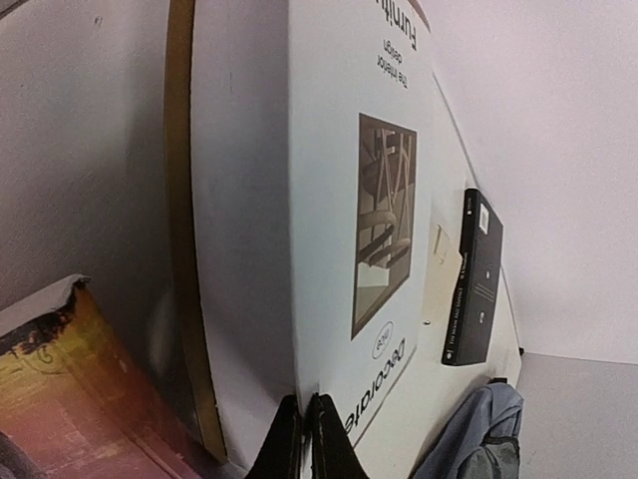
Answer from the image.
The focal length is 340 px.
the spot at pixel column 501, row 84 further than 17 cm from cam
yes

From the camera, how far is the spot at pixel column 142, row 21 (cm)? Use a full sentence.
The spot at pixel column 142, row 21 has a depth from the camera of 12.9 cm.

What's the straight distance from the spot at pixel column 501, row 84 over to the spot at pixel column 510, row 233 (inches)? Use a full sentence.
Between the spot at pixel column 501, row 84 and the spot at pixel column 510, row 233, the distance is 11.2 in.

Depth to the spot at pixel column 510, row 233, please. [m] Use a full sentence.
The camera is separated from the spot at pixel column 510, row 233 by 0.529 m.

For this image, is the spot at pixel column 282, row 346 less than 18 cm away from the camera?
yes

